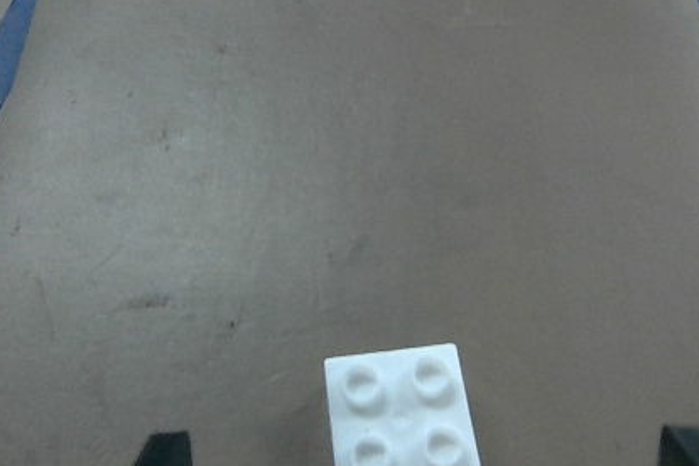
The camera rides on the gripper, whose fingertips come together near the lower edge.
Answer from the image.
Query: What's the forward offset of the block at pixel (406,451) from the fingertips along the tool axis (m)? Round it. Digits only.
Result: 0.01
